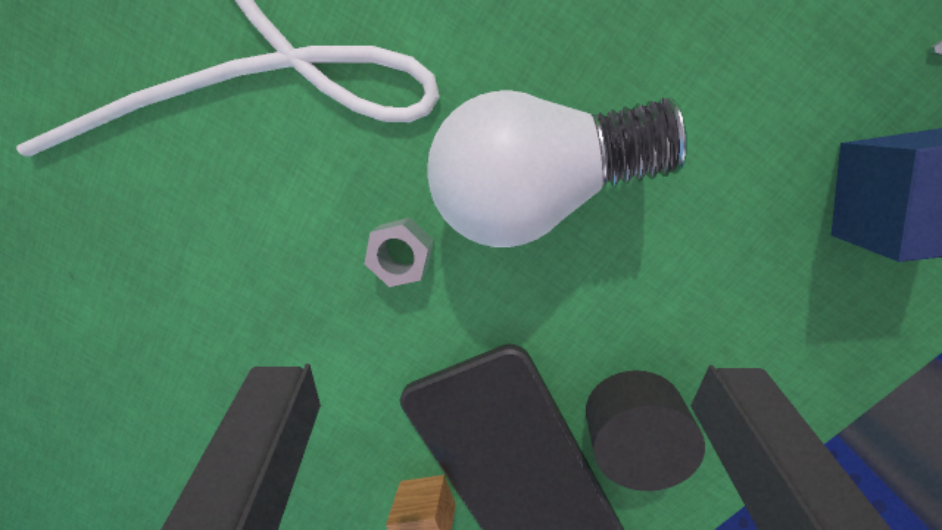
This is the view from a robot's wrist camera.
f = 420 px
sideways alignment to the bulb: right by 1.5 centimeters
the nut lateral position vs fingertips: left by 4.3 centimeters
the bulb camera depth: 12.7 centimeters
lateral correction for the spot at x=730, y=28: right by 8.8 centimeters
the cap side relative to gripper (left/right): right
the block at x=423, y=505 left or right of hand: left
